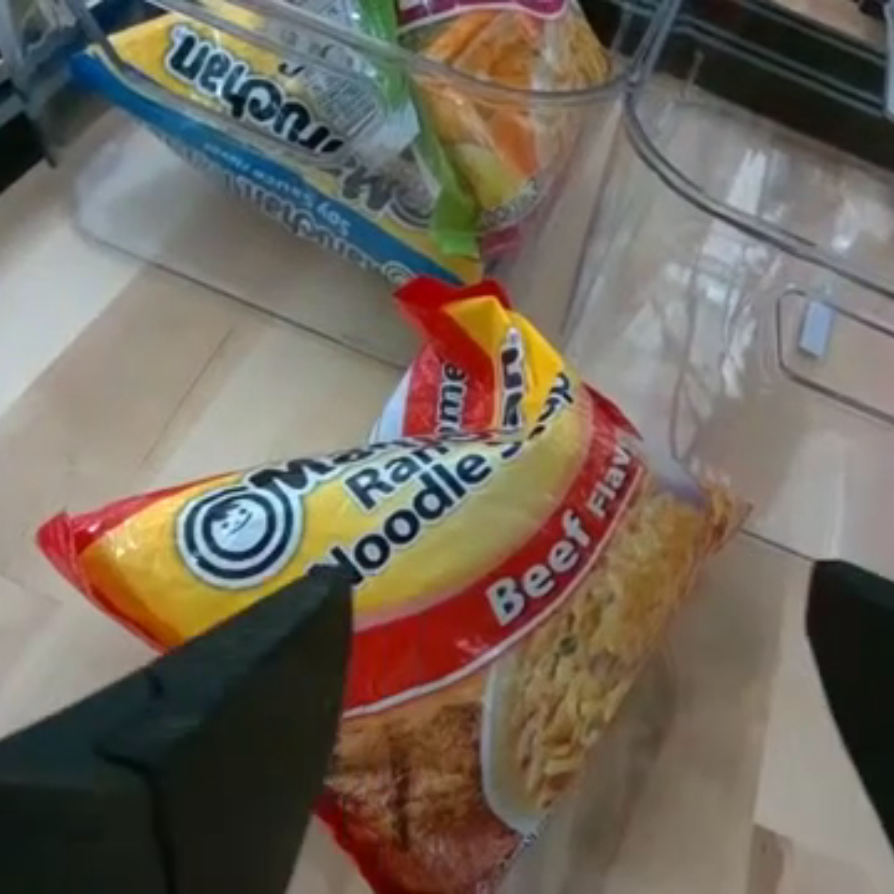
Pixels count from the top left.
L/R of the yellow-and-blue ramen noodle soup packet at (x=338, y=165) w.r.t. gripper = left
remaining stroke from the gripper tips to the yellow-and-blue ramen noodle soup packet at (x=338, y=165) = 13.9 cm
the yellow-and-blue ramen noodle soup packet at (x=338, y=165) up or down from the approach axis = up
